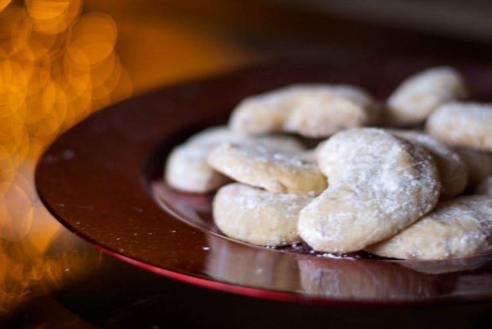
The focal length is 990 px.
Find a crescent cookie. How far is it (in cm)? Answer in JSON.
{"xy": [304, 110], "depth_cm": 42.6}
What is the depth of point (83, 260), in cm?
36.9
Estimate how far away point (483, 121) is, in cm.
39.9
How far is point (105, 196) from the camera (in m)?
0.39
